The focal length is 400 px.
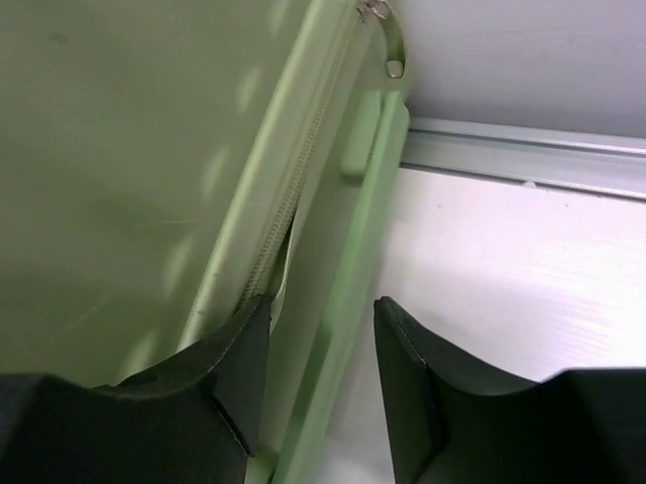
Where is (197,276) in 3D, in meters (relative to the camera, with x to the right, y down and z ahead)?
(-0.040, 0.009, 0.118)

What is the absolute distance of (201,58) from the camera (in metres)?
0.111

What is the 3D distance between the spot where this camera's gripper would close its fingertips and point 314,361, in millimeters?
27

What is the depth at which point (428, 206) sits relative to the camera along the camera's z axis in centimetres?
26.2

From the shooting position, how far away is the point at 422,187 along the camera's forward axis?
26.8 centimetres

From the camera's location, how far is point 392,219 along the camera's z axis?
0.882 feet

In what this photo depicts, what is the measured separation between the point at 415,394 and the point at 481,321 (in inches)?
6.29

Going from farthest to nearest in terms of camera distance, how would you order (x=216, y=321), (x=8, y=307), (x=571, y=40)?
(x=571, y=40), (x=216, y=321), (x=8, y=307)

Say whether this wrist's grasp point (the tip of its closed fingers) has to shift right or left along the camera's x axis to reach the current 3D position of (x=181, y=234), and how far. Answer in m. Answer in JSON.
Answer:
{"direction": "left", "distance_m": 0.039}

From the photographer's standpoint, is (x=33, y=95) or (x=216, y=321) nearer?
(x=33, y=95)

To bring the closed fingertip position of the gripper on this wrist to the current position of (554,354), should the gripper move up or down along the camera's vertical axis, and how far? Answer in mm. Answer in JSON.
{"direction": "down", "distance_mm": 35}

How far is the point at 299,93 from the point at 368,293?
0.145m

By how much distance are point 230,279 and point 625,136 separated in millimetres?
259

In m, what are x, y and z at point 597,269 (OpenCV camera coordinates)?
(0.145, 0.012, 0.214)

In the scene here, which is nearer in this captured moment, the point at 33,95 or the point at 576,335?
the point at 33,95

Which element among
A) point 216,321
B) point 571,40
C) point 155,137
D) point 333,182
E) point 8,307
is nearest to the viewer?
point 8,307

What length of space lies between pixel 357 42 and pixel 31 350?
0.550 feet

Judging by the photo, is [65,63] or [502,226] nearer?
[65,63]

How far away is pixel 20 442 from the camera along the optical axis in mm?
32

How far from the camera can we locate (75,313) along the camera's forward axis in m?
0.089

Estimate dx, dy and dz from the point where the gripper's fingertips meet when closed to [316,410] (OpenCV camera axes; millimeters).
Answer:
(-3, 45, 11)

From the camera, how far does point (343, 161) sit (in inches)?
7.20

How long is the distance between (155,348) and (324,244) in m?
0.084

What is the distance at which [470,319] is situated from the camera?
23.0 centimetres

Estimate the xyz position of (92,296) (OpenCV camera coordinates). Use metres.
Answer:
(-0.056, 0.012, 0.092)

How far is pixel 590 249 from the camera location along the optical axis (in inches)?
8.62

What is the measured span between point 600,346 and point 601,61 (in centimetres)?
15.8
